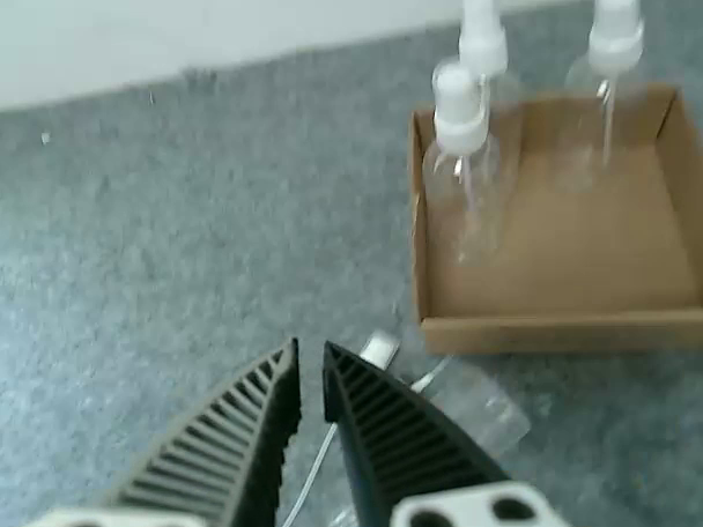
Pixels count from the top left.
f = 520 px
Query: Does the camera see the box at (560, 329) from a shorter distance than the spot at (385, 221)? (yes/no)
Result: Yes
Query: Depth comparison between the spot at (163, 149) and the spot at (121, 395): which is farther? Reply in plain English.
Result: The spot at (163, 149), it's more distant.
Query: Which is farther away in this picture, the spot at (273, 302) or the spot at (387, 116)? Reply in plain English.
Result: That's the spot at (387, 116).
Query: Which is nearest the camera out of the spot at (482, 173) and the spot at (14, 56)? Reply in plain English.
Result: The nearer one is the spot at (482, 173).
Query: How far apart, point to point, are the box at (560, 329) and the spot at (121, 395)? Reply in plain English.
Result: The distance is about 10.9 inches.
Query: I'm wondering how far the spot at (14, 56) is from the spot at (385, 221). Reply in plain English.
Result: Around 15.0 inches, point to point.
